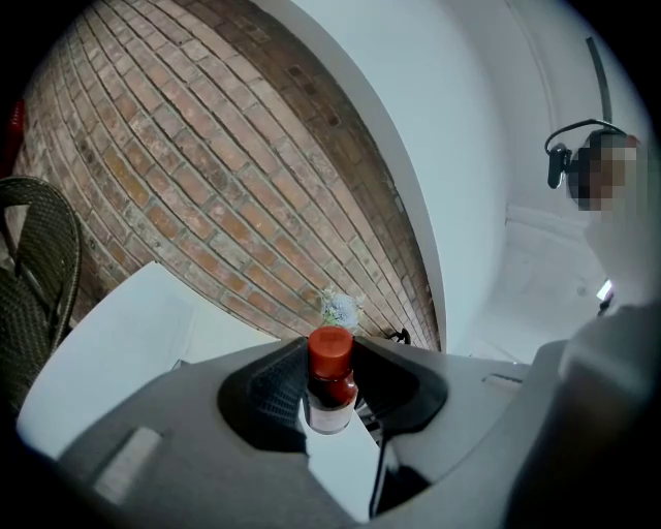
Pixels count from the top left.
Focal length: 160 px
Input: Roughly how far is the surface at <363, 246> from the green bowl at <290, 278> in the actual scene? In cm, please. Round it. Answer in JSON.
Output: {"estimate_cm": null}
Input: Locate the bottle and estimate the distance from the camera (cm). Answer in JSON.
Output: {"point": [331, 385], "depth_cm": 9}
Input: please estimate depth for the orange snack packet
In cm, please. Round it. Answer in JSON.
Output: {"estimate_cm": null}
